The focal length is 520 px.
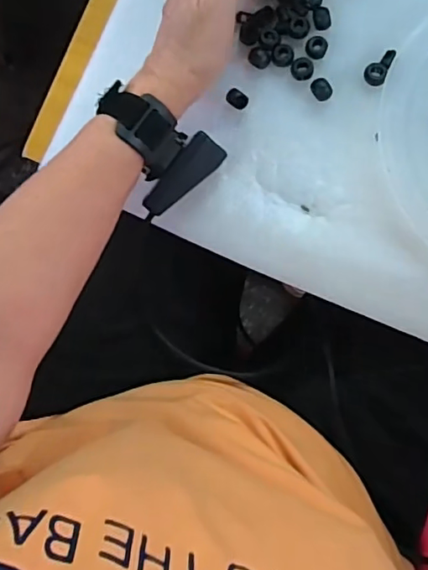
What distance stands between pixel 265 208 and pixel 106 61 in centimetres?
18.3

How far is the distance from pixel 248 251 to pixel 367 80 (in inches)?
6.57

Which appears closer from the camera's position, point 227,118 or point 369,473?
point 227,118

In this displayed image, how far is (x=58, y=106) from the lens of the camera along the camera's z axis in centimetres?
43.9

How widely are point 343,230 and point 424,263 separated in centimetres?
6.6

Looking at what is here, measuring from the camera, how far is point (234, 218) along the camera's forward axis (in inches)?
16.55

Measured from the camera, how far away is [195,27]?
331mm

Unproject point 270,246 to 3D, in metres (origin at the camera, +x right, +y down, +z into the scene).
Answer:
(0.046, -0.033, 0.420)

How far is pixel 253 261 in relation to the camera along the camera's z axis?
0.42 m

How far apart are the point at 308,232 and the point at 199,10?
0.19 meters

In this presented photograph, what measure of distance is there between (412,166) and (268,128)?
11.8cm

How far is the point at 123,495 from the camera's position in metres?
0.28

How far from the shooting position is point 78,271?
0.35 m

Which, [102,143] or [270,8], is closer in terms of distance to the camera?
[102,143]

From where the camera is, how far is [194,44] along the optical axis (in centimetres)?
33.7

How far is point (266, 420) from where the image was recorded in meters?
0.43

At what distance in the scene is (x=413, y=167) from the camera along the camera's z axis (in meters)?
0.39

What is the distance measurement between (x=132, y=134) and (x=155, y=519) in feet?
0.73

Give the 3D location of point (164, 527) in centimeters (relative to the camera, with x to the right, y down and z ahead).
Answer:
(-2.2, 10.9, 27.3)

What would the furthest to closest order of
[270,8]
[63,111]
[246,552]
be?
[63,111], [270,8], [246,552]

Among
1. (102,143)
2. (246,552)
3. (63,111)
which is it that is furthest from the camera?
(63,111)

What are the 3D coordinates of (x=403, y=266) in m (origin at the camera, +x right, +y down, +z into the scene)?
(0.148, -0.015, 0.403)

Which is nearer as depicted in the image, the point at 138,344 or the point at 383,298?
the point at 383,298
